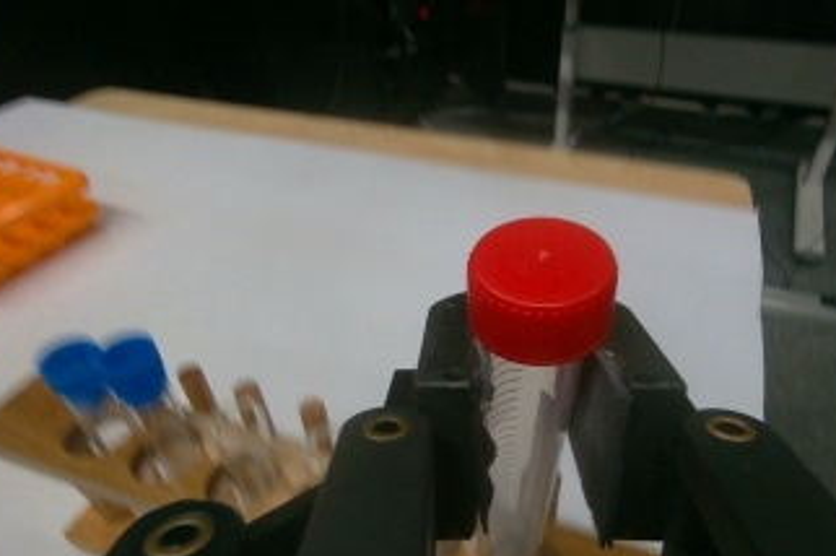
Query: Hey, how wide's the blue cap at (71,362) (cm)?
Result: 1.5 cm
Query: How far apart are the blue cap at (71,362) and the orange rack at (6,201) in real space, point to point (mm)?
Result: 317 mm
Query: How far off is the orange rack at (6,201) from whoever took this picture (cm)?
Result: 38.9 cm
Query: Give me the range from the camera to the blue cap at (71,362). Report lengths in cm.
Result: 16.5 cm
